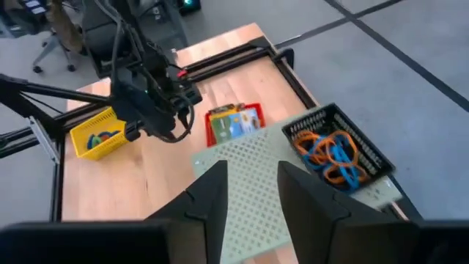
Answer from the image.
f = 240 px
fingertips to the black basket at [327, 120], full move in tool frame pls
Right 16.6 centimetres, down 8.3 centimetres, forward 33.1 centimetres
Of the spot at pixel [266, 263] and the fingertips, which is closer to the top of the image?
The fingertips
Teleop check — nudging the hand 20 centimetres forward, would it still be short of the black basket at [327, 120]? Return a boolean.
True
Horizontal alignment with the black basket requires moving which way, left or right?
Right
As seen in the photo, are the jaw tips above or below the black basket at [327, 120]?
Below
